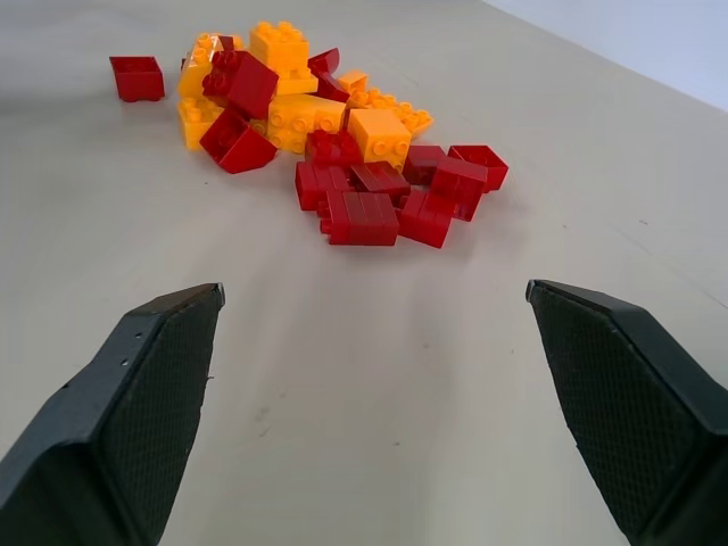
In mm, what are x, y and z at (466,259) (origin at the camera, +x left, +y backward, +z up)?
(-62, -255, 6)

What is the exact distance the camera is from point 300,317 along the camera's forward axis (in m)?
0.206

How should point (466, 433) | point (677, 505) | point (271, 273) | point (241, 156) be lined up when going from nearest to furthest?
point (677, 505) < point (466, 433) < point (271, 273) < point (241, 156)

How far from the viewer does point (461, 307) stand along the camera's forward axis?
8.93 inches

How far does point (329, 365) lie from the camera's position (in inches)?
7.44

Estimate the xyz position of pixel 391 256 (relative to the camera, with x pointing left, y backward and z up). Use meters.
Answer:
(-0.019, -0.248, 0.008)

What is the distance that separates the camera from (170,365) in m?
0.073

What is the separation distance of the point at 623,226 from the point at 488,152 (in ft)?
0.345

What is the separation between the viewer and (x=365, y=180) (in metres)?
0.273

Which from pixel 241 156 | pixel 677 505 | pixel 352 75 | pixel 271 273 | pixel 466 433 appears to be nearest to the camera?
pixel 677 505

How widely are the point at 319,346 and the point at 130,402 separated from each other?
0.447 feet

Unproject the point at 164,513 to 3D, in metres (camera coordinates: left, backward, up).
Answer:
(0.030, -0.070, -0.038)

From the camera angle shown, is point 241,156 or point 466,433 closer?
point 466,433

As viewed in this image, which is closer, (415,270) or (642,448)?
(642,448)

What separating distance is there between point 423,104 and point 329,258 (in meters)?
0.238

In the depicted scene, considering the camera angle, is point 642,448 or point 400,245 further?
point 400,245

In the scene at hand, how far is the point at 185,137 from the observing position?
28.7 cm

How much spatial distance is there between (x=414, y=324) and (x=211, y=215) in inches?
4.97

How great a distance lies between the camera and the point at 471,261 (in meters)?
0.255

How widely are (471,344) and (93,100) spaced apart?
0.307 m

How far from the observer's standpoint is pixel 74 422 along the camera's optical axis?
5.6cm

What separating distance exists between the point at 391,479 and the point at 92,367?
0.122 m

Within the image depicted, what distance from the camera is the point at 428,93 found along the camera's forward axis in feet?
1.411
